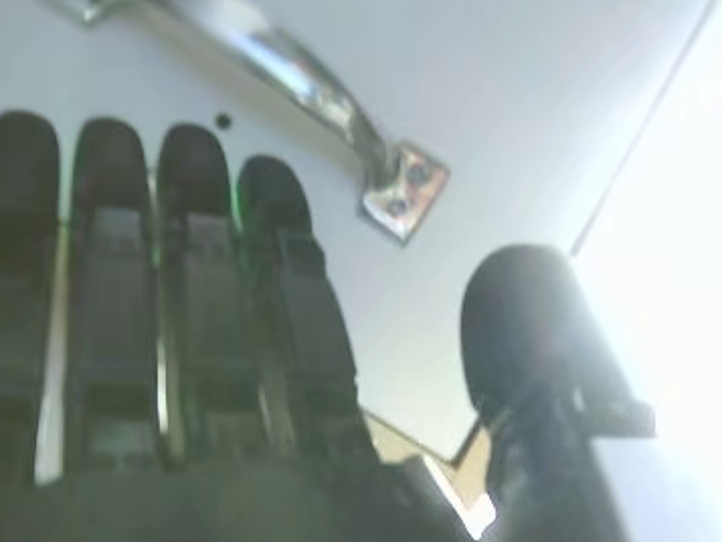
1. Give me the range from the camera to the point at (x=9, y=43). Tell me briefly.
Around 20.7 centimeters.
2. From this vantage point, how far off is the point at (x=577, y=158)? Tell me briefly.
The point at (x=577, y=158) sits about 25.0 centimeters away.
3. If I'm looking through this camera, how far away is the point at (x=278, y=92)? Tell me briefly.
It's 21.9 centimeters away.
